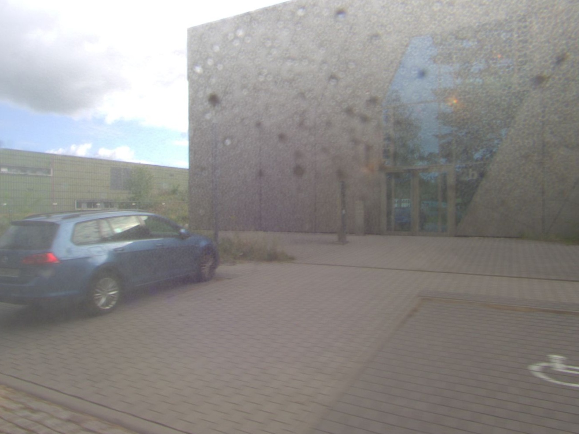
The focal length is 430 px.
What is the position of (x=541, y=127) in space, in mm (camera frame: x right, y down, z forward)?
(8391, -2870, 14985)

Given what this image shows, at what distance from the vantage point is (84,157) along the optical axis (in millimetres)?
76714

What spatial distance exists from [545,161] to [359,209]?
20.9 ft

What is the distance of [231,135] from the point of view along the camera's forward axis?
20.6 metres

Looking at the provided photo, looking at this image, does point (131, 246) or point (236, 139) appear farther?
point (236, 139)

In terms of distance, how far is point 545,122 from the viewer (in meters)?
14.9

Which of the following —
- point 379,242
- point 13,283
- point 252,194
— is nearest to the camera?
point 13,283

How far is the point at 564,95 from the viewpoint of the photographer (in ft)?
48.2

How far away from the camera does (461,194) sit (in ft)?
53.3

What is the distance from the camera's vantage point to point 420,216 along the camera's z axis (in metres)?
16.9

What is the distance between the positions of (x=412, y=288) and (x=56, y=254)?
5677mm

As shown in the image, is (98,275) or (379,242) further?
(379,242)

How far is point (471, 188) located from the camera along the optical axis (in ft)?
52.6

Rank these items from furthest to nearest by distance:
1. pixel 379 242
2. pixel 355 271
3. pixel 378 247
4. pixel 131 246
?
pixel 379 242, pixel 378 247, pixel 355 271, pixel 131 246

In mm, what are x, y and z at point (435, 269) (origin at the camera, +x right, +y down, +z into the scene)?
(3158, 1099, 9660)

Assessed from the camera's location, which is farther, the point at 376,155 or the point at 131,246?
the point at 376,155

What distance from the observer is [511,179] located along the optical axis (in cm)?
1543

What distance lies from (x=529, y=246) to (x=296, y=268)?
7553mm

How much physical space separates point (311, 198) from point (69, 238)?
13.5 m

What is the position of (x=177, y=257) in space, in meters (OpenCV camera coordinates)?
(-2.03, 0.72, 7.75)

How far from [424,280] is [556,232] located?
8980 mm

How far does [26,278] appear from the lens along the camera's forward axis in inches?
219

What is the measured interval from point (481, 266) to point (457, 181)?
22.7ft
